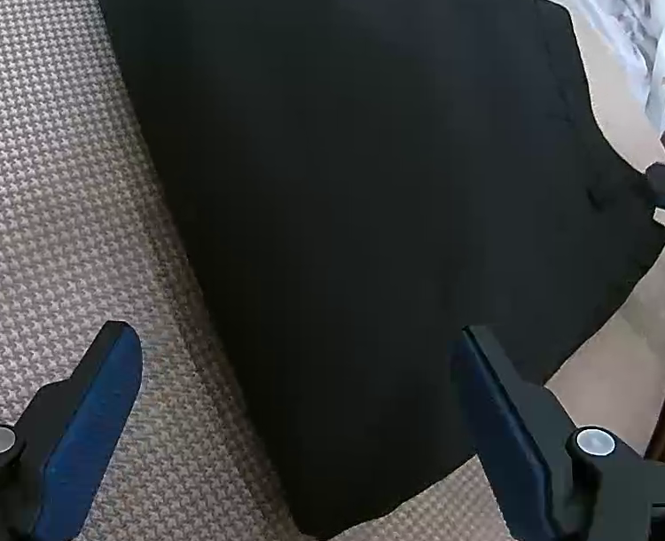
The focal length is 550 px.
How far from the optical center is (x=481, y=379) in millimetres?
99

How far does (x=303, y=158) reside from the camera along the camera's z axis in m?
0.16

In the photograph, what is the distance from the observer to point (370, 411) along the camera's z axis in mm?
147

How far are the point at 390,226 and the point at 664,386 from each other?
280mm

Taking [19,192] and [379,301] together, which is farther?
[379,301]

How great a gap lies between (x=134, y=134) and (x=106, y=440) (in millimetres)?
103

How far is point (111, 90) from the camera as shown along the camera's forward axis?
0.16 metres

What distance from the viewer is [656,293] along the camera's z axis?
14.73 inches

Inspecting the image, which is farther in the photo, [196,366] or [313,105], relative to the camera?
[313,105]

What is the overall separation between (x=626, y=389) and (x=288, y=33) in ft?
0.89

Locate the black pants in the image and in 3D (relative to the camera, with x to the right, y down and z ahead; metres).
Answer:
[343, 137], at (0.004, -0.043, 0.175)

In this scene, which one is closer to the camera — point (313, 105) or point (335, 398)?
point (335, 398)

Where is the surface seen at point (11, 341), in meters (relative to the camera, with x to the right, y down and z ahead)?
(-0.079, 0.021, 0.120)

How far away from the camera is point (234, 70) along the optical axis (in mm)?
158

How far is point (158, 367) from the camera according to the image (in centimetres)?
14.1

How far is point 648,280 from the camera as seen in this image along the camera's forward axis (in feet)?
1.21

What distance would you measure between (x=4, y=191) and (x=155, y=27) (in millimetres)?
70

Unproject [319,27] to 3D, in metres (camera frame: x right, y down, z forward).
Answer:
(-0.004, -0.089, 0.186)
